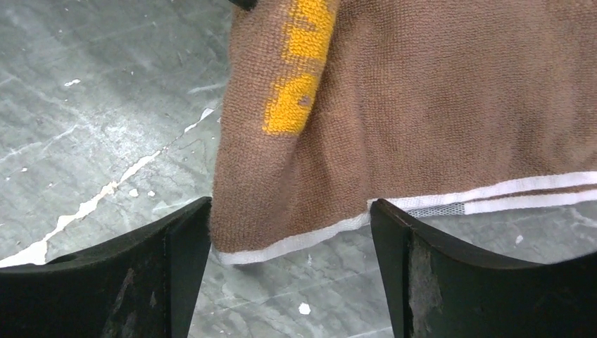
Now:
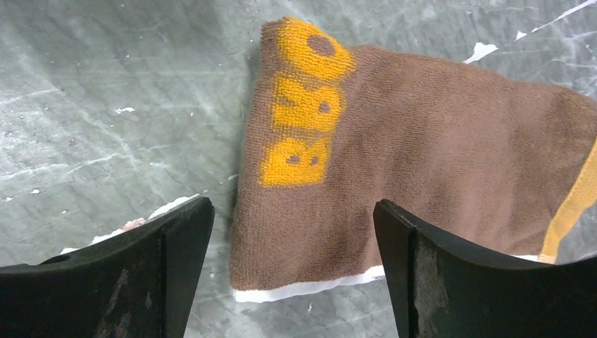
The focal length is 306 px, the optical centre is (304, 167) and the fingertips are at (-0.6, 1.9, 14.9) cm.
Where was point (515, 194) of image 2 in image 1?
[577, 83]
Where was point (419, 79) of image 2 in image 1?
out of view
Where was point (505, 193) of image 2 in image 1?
[555, 85]
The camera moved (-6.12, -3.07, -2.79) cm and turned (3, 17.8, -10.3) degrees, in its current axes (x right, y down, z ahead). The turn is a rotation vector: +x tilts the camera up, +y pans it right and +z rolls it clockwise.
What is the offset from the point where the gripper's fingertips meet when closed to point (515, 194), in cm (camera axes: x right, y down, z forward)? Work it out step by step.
Match in image 1: (577, 83)
Lens distortion: small
Without the rotation = (577, 83) rotated by (-3, -17.8, 10.3) degrees = (445, 147)
Disparity in x = 445 - 515 = -70 px
Pixels from centre = 445 - 304 = 141 px
Depth = (focal length × move right - pixels from centre × move ahead) / disparity = (306 × (-6.12) - 141 × (-2.79)) / (-70) = (-1872.72 - (-393.39)) / (-70) = -1479.33 / (-70) = 21.1 cm
Right of the camera ≈ 14.8 cm
Down from the camera ≈ 1.9 cm
Offset = (right, down, depth) - fingertips = (14.8, 1.9, 21.1) - (-0.6, 1.9, 14.9) = (15.4, 0.0, 6.2) cm
Between the fingers? no
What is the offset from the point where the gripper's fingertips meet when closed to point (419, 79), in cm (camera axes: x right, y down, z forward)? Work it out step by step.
Match in image 1: out of view, so can't triangulate
Estimated depth ≈ 16.1 cm
Right of the camera = (x - centre x) × depth / focal length = (419 - 304) × 16.1 / 306 = 6.1 cm
Down from the camera = (y - centre y) × depth / focal length = (79 - 167) × 16.1 / 306 = -4.6 cm
Offset = (right, down, depth) - fingertips = (6.1, -4.6, 16.1) - (-0.6, 1.9, 14.9) = (6.7, -6.5, 1.2) cm
Between the fingers? no
